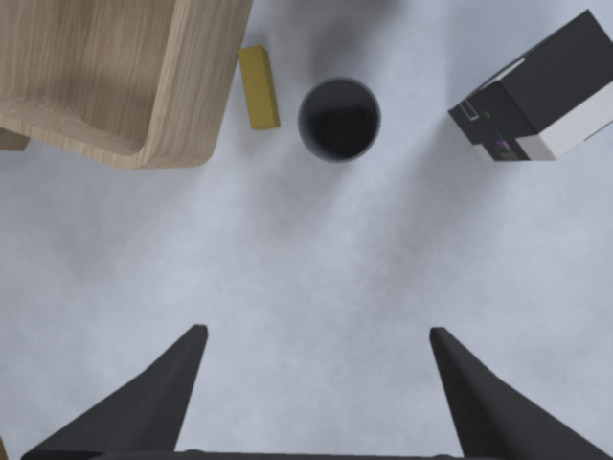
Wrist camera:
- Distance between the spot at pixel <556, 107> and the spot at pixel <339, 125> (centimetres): 15.0 centimeters
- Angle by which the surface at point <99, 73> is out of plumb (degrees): 90 deg
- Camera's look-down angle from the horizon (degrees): 76 deg
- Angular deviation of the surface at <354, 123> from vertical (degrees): 90 deg
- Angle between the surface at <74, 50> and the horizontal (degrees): 90 deg
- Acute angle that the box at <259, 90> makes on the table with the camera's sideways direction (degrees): 81 deg
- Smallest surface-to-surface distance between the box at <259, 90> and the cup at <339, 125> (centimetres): 3.0 centimeters
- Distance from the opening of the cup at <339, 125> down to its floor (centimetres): 6.4 centimeters
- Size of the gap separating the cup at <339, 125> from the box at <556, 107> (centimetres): 5.2 centimeters
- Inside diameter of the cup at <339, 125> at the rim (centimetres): 4.8 centimeters
